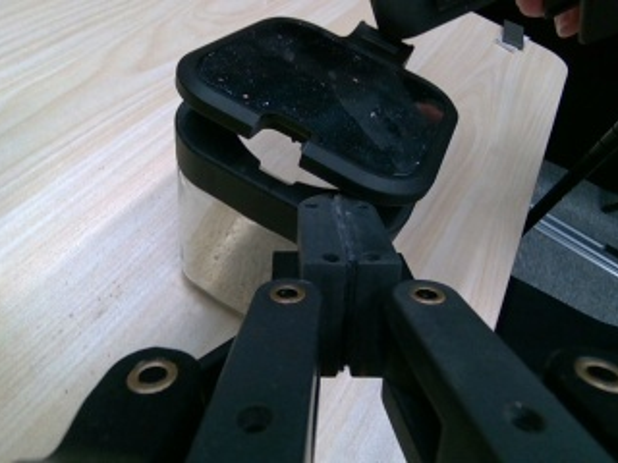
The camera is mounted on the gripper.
Prompt: Find the real distance, not the image one, between point (x=16, y=429) and point (x=364, y=336). (Unit: centimeters) A rough figure will do. Answer in JSON.
Response: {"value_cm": 13}

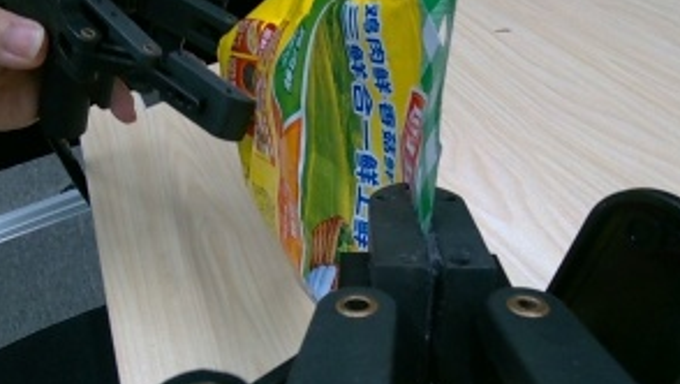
Prompt: Find the real distance, not the image one, between point (x=419, y=121) and point (x=86, y=52). (Unit: centimeters) A rough figure will do. Answer in JSON.
Response: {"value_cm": 16}

